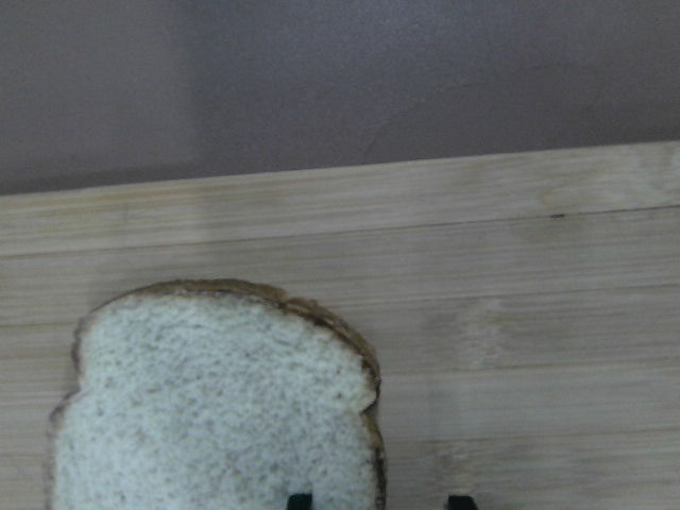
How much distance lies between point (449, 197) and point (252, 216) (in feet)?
0.20

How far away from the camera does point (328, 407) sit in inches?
5.59

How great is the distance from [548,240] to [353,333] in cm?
6.4

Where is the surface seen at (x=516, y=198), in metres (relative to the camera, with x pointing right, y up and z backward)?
(0.052, 0.016, -0.145)

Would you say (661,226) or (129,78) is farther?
(129,78)

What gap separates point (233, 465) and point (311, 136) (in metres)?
0.10

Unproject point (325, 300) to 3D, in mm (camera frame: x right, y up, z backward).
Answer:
(-5, -14, -151)

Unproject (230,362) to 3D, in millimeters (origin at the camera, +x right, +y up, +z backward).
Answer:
(-32, -32, -142)

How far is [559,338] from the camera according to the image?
149mm

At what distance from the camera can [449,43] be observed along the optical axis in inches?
6.13

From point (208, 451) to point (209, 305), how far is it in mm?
42

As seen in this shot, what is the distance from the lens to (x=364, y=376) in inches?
5.59

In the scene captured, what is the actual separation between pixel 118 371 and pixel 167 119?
82 mm

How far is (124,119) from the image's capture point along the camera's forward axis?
0.17 metres

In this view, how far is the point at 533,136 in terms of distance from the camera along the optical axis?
0.16m

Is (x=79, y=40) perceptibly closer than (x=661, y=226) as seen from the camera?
No

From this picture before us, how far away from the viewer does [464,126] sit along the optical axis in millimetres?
158

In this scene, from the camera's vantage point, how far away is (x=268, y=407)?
0.466ft

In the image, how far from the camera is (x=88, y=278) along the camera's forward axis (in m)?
0.15

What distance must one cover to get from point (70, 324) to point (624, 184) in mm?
174
